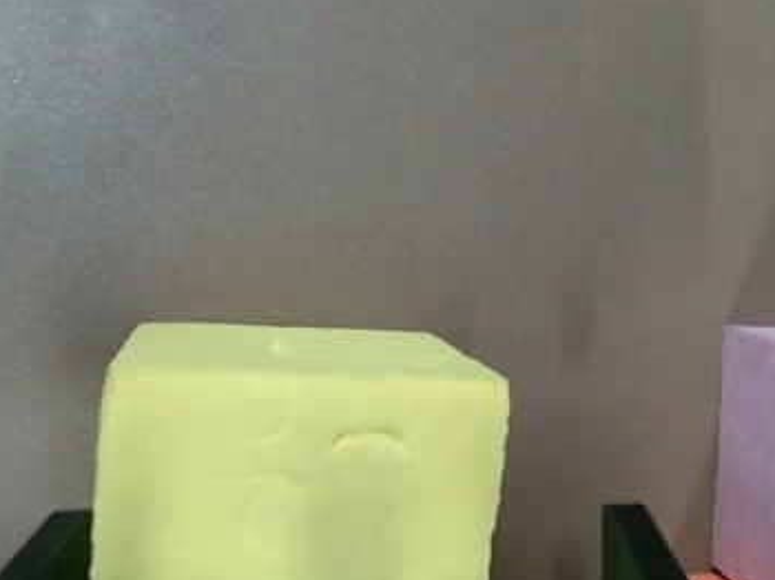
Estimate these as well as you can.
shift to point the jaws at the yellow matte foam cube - left 0 inches; up 1 inch
